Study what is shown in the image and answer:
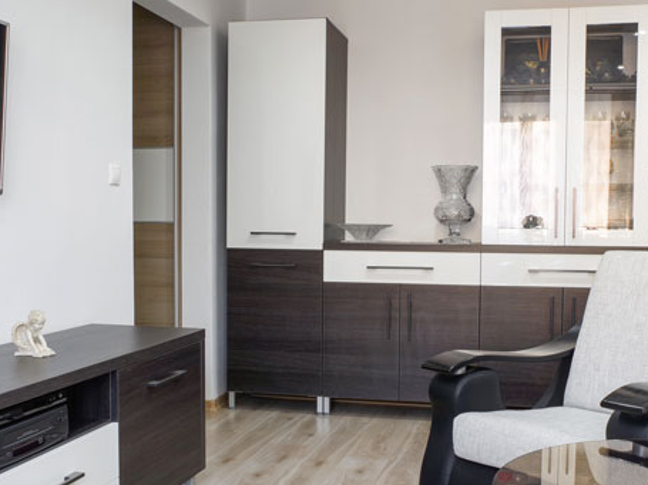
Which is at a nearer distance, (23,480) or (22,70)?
(23,480)

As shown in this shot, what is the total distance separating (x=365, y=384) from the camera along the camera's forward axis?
414 centimetres

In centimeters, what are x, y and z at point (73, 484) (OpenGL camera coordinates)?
(-67, -65, -208)

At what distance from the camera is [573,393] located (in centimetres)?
261

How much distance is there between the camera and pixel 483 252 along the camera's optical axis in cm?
401

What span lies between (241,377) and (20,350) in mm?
2061

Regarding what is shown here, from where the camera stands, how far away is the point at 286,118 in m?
4.21

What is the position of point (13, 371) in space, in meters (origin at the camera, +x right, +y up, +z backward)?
(-0.82, -0.34, -2.07)

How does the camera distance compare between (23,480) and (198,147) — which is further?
(198,147)

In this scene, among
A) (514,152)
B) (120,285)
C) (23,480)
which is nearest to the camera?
(23,480)

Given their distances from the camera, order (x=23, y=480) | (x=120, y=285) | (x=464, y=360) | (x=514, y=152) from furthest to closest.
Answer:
(x=514, y=152), (x=120, y=285), (x=464, y=360), (x=23, y=480)

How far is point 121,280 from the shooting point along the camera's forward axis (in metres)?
3.32

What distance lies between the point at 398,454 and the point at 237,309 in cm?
128

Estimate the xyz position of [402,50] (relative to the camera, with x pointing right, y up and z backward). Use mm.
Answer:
(465, 1134, -4674)

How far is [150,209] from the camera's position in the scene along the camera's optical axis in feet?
14.4

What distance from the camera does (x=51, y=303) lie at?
2.84 m

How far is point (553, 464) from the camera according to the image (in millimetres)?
1704

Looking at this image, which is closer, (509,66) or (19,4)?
(19,4)

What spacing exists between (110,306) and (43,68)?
3.23ft

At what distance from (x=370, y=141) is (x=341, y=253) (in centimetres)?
90

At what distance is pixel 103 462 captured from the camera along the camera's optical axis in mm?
2221

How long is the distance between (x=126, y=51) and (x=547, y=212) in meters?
2.19

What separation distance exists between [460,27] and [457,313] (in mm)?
1717
